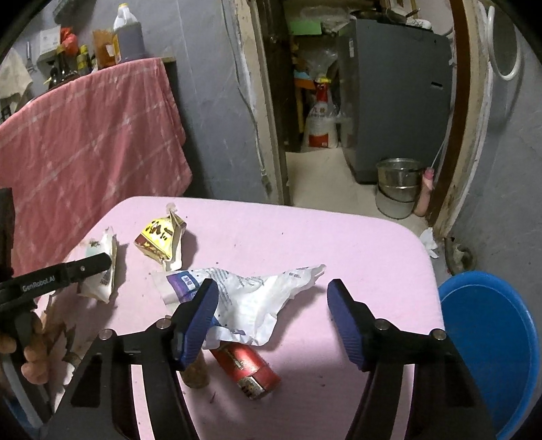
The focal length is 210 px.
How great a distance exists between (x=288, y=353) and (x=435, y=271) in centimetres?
81.8

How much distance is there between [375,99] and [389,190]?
1.335 ft

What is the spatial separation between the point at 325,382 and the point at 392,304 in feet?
0.243

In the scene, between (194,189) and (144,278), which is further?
(194,189)

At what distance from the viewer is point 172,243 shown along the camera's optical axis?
176mm

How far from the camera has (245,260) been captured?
179 mm

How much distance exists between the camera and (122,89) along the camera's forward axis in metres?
0.305

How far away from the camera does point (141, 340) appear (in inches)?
2.37

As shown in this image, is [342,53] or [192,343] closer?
[192,343]

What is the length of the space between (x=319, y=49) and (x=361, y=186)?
3.766ft

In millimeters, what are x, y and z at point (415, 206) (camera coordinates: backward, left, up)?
(-813, -672, 66)

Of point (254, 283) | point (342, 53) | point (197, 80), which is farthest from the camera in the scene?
point (342, 53)

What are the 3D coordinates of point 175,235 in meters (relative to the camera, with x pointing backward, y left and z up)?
(-0.176, 0.086, -0.014)

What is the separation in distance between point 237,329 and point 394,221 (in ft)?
3.044

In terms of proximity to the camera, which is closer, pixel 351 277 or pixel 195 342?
pixel 195 342

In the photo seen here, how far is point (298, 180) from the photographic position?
1.168 m

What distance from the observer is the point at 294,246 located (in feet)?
0.604

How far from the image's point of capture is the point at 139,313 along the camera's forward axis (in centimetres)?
14.5

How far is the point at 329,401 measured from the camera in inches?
3.38

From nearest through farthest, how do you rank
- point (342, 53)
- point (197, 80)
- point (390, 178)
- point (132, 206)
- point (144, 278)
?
point (144, 278) → point (132, 206) → point (197, 80) → point (390, 178) → point (342, 53)

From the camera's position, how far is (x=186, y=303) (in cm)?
8.7

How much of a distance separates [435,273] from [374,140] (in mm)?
647

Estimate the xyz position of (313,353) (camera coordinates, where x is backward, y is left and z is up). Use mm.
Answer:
(-113, -27, -84)
